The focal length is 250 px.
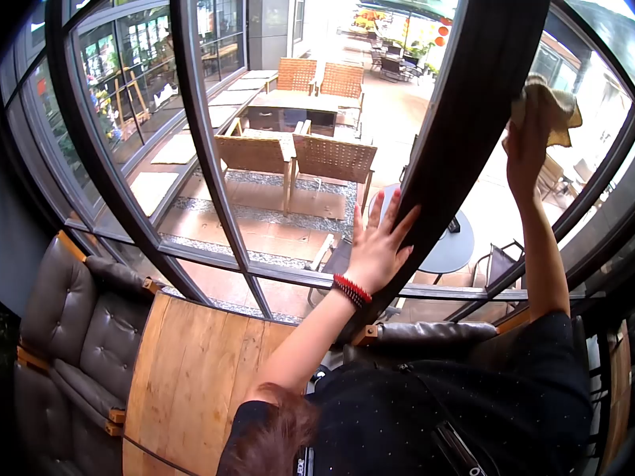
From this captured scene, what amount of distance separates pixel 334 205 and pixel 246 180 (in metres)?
0.91

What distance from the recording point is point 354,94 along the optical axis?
3146 mm

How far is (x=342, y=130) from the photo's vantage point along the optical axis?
2980mm

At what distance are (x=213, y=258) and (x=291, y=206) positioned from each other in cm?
151.8

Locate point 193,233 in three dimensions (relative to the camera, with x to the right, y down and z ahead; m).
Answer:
(-1.038, -0.035, 1.861)

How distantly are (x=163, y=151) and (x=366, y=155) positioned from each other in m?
1.71

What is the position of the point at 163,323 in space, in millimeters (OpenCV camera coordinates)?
(-550, 302, 706)

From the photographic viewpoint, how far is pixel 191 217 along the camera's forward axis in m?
1.95

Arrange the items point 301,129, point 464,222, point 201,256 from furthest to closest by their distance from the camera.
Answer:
point 301,129 > point 464,222 > point 201,256

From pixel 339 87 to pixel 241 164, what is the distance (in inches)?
89.53

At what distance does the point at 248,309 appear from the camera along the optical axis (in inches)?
60.86

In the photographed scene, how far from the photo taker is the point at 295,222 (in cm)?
204.4

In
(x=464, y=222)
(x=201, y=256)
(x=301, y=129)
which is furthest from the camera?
(x=301, y=129)

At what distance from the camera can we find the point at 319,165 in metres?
1.86

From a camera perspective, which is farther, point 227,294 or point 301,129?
point 301,129

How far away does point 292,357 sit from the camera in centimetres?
29.9

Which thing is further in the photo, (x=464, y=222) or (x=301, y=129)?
(x=301, y=129)

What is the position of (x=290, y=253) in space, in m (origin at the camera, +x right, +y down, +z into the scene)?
(-0.209, 0.119, 1.864)

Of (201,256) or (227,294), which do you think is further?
(227,294)

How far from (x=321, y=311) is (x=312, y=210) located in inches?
72.11

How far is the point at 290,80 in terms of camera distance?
3.01 metres

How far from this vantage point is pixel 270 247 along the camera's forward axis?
187.5cm

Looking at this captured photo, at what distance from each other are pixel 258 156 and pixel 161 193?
0.76m
